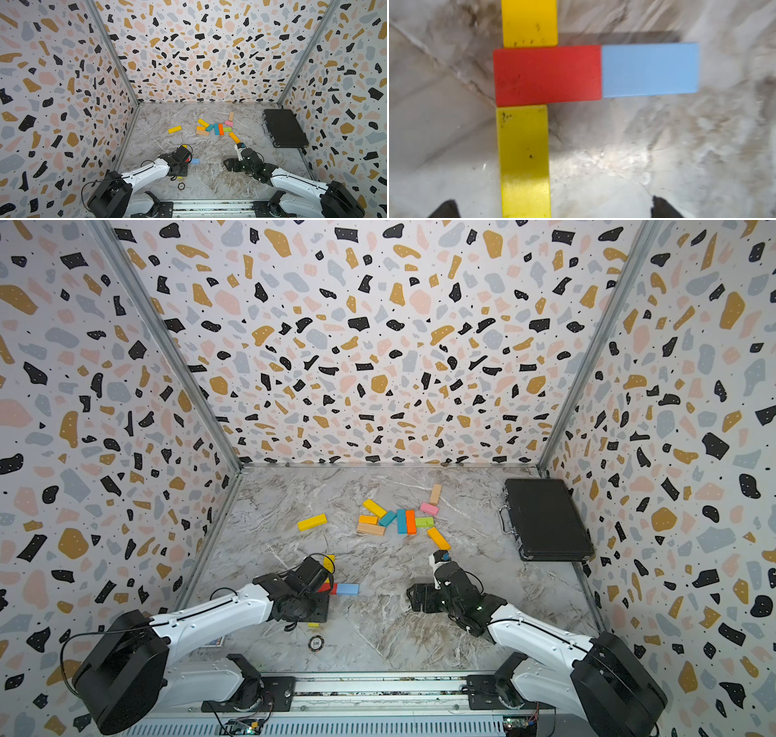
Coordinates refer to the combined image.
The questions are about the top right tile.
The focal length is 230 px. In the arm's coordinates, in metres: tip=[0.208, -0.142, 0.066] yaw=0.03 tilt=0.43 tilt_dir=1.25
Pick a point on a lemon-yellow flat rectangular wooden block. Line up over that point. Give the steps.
Lemon-yellow flat rectangular wooden block: pixel (525, 184)
Spot straight below the gripper: (543, 166)
Offset right in the image ≈ -0.011 m
Offset up in the image ≈ -0.010 m
Image right, in the arm's axes = (cos(yaw), sin(yaw)) = (cos(0.03), sin(0.03)) = (1.000, 0.030)
Image up, in the arm's axes = (-sin(yaw), cos(yaw)) = (-0.030, 1.000)
Move = offset right × image right + offset up × image up = -0.011 × (1.000, 0.030) + (-0.010) × (-0.030, 1.000) = (-0.011, -0.010) m
Target = tip + move = (0.208, -0.142) + (-0.011, -0.010) = (0.197, -0.152) m
Length of the move = √((-0.011)² + (-0.010)²) = 0.015 m
Lined up to begin with (within 0.02 m)? 0.015 < 0.02, so yes
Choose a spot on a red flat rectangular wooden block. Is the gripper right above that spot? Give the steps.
Red flat rectangular wooden block: pixel (547, 75)
Spot straight below the gripper: (543, 166)
Offset right in the image ≈ 0.003 m
Offset up in the image ≈ 0.051 m
Image right, in the arm's axes = (cos(yaw), sin(yaw)) = (cos(0.03), sin(0.03)) = (1.000, 0.030)
Image up, in the arm's axes = (-sin(yaw), cos(yaw)) = (-0.030, 1.000)
Move = offset right × image right + offset up × image up = 0.003 × (1.000, 0.030) + 0.051 × (-0.030, 1.000) = (0.001, 0.051) m
Target = tip + move = (0.208, -0.142) + (0.001, 0.051) = (0.209, -0.091) m
Length of the move = √(0.001² + 0.051²) = 0.051 m
Lined up (within 0.02 m)? 0.051 ≥ 0.02, so no
